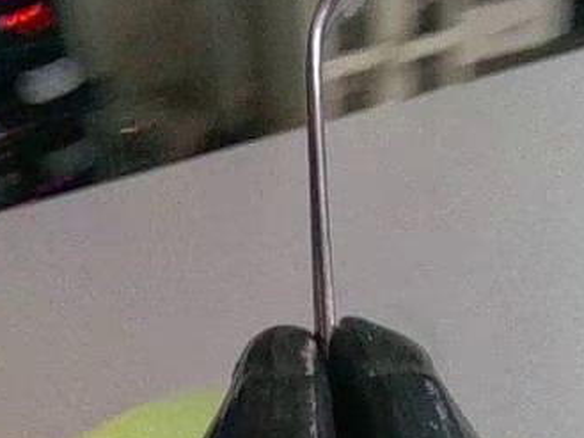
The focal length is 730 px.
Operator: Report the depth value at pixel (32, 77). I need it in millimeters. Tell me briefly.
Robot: Approximately 965mm.
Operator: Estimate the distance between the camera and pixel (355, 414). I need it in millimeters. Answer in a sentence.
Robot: It's about 74mm away.
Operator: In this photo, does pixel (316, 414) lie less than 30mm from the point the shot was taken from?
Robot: nope
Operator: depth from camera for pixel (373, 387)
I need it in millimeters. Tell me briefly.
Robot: 75mm from the camera.
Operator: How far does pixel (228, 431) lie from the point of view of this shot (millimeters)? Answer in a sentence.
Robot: It's roughly 71mm from the lens.
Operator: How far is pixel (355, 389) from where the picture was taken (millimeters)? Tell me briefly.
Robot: Estimated at 77mm.
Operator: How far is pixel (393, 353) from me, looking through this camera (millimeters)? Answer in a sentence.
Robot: Its depth is about 82mm.
